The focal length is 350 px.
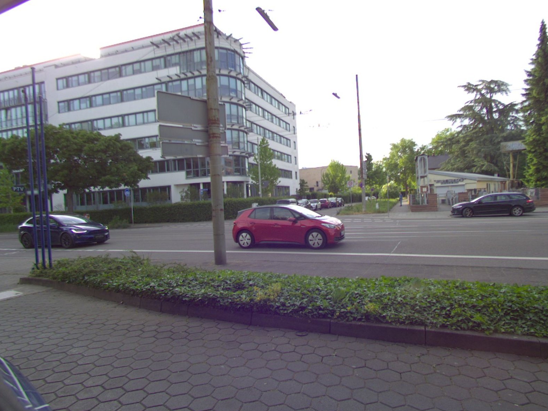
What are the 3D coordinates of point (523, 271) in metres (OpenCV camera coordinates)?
(5.02, 1.29, 6.79)

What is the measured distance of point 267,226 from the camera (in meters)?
12.5

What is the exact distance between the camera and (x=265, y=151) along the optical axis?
42171 millimetres

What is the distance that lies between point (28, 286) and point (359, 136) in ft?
87.9

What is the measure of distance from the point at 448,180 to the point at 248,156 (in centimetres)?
2468

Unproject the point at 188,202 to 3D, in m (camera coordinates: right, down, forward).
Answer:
(-9.58, -0.35, 39.73)

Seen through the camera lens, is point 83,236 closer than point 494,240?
No

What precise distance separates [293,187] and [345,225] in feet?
166

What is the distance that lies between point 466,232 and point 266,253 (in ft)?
26.9

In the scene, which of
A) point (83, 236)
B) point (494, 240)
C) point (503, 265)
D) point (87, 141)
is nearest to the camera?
point (503, 265)

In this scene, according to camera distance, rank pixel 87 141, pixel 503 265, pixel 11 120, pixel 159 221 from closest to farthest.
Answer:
pixel 503 265, pixel 87 141, pixel 159 221, pixel 11 120

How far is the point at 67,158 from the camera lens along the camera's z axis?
101ft

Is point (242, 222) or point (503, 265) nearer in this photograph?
point (503, 265)

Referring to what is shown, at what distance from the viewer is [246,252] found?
1238cm

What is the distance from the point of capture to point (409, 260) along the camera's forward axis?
9.17m

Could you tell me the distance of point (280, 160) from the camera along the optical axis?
6422cm

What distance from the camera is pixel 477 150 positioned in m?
66.0

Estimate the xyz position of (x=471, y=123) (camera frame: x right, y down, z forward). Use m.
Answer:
(40.26, -16.10, 69.03)

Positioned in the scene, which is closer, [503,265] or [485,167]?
[503,265]

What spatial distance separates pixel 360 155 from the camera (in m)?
30.2

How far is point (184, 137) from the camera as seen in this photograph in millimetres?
9035

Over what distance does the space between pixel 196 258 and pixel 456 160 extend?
74.3 m

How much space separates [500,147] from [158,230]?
66678mm
